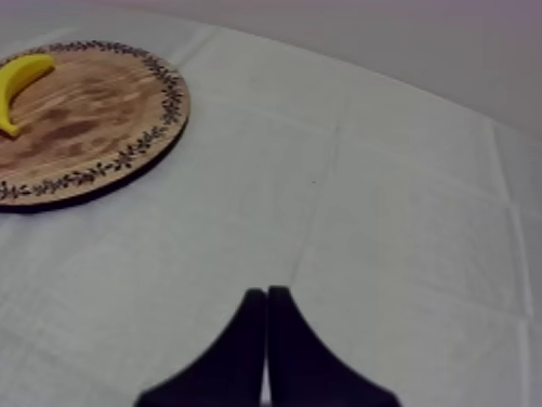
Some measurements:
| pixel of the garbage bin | can't see any garbage bin |
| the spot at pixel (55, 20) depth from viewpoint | 542 mm |
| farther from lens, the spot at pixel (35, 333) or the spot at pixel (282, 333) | the spot at pixel (35, 333) |
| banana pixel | (12, 90) |
